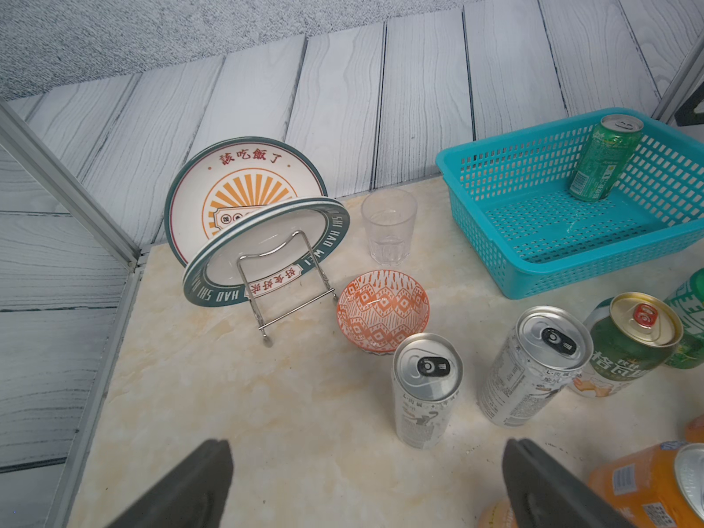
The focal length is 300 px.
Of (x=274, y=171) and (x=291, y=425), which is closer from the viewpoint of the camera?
(x=291, y=425)

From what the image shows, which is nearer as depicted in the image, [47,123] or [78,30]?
[78,30]

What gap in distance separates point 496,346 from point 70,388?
57.6 cm

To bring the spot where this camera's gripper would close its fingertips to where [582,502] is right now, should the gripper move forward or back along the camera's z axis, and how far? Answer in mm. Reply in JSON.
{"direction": "back", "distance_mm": 31}

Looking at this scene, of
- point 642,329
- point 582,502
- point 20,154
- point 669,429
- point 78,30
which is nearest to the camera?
point 582,502

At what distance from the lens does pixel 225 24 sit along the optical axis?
418mm

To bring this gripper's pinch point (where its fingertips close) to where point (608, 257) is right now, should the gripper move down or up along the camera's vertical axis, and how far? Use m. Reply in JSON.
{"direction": "up", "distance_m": 0.062}

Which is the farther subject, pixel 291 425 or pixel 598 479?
pixel 291 425

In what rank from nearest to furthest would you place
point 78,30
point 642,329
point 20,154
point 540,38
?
point 642,329 → point 78,30 → point 20,154 → point 540,38

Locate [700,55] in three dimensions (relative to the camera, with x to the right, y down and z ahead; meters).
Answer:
(0.649, -0.365, 0.556)

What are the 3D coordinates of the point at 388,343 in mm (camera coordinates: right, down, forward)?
(48, 97, 374)

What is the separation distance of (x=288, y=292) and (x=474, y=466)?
1.044 ft

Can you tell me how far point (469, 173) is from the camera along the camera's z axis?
1.615ft

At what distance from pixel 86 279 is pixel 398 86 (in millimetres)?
591

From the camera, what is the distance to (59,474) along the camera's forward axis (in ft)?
1.202

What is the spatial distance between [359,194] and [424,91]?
20.6 cm

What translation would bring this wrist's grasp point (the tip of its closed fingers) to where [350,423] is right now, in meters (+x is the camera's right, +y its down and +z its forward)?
(-0.003, 0.117, 0.239)

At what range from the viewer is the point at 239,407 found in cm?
35.8

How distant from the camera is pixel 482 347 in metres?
0.370

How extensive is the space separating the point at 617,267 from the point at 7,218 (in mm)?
817

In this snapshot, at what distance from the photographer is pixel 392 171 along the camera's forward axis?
616 mm

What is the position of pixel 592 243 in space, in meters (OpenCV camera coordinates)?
(0.372, -0.028, 0.449)

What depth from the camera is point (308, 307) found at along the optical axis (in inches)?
17.29

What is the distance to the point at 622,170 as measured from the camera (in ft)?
1.505

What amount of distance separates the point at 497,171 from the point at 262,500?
0.545m

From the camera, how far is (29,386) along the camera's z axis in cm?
36.4

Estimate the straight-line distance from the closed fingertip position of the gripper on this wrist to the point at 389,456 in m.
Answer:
0.257
